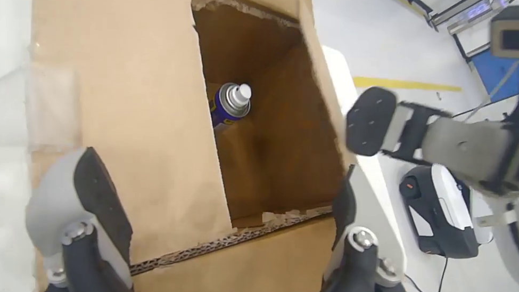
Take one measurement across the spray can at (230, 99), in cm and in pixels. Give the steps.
Real size ≈ 6.0 cm
Opposite edges: (229, 123), (232, 82)
Size in pixels = √((232 - 229)² + (123 - 82)²) = 41 px
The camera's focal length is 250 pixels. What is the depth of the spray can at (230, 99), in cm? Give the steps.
Distance = focal length × real size / size in pixels = 250 × 6.0 / 41 = 36.6 cm
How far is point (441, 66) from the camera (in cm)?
378.4
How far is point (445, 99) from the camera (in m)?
3.423
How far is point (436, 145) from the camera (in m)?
0.198
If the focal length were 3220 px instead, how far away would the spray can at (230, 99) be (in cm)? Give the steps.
Distance = focal length × real size / size in pixels = 3220 × 6.0 / 41 = 471.2 cm
